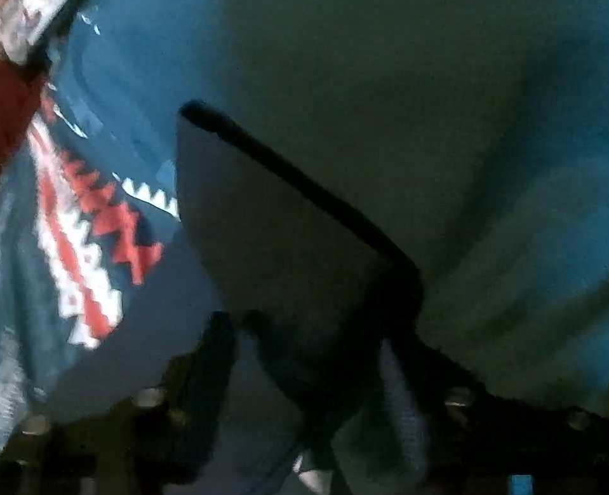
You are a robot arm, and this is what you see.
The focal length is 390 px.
Input: Of the surface at (68,230) and the surface at (6,264), which has the smaller depth?
Output: the surface at (68,230)
Input: What's the range from the camera to the surface at (113,439)?
Output: 63 mm
Input: Which one is closer to the lens, the surface at (127,289) or the surface at (79,211), in this image?
Output: the surface at (127,289)
Input: From the camera, how far is the surface at (18,359)?
Output: 310 mm
Input: Please tell me the depth of the surface at (18,399) as seen from the camera.
Output: 288 mm
Input: need distance the surface at (6,264) to the surface at (18,399)
Output: 282 mm
